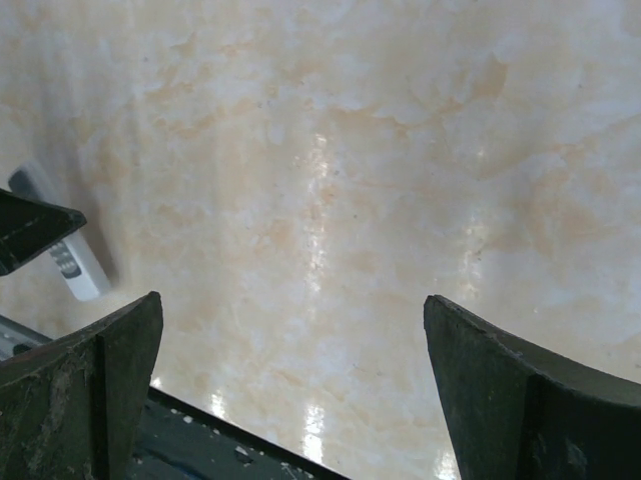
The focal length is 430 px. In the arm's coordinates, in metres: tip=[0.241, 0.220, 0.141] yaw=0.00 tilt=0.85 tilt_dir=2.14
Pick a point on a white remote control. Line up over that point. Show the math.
White remote control: at (77, 264)
Going straight down, the gripper lands at: (409, 243)
Gap right in the picture ≈ -0.289 m
Gap up in the picture ≈ -0.045 m
Picture right, in the arm's axes = (cos(yaw), sin(yaw)) = (cos(0.00), sin(0.00)) = (1.000, 0.000)
Picture up, in the arm's axes = (-sin(yaw), cos(yaw)) = (0.000, 1.000)
Move = gap right × picture right + gap up × picture up = -0.289 × (1.000, 0.000) + (-0.045) × (0.000, 1.000) = (-0.289, -0.045) m
Target = tip + move = (0.241, 0.220) + (-0.289, -0.045) = (-0.048, 0.175) m
Length of the move = √((-0.289)² + (-0.045)²) = 0.292 m
Already lined up (within 0.02 m)? 0.292 ≥ 0.02, so no
